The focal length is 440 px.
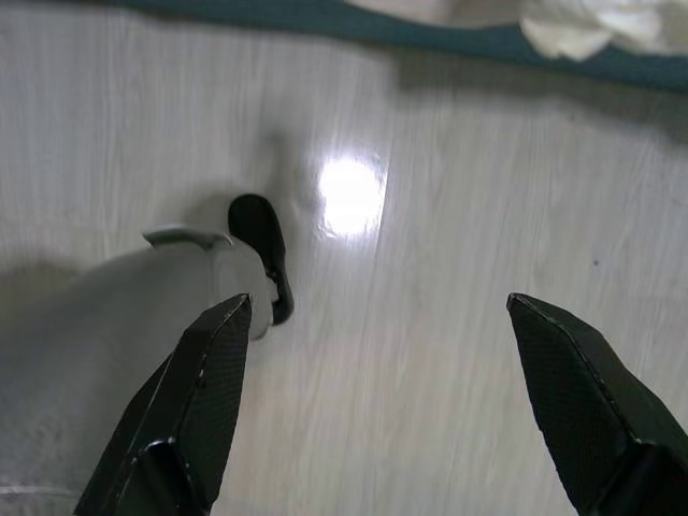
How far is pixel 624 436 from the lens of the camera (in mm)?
68

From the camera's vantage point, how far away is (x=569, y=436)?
8.3 centimetres

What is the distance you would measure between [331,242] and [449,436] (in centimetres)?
37.9

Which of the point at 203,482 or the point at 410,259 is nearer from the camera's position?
the point at 203,482

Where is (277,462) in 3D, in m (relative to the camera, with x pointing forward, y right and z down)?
(0.724, -0.111, 0.350)

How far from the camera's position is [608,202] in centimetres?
65.8

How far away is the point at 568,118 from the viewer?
630 millimetres

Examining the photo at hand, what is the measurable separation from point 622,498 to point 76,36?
72.1 centimetres

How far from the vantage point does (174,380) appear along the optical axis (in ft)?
0.249

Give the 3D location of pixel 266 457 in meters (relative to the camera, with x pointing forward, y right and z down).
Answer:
(0.722, -0.130, 0.340)

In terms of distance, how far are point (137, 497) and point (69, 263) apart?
2.273 ft

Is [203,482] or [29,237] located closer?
[203,482]

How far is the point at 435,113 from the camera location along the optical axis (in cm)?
62.4

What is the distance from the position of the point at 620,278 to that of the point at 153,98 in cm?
75.3

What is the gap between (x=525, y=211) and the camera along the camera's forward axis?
2.160 feet

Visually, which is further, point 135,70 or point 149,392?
point 135,70

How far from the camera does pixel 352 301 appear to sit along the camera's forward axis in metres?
0.675

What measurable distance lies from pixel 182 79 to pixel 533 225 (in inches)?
21.78

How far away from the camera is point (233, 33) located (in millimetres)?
588

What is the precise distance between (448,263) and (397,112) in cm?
23.9

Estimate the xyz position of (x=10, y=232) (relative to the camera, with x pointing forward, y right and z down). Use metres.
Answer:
(0.629, -0.485, -0.029)
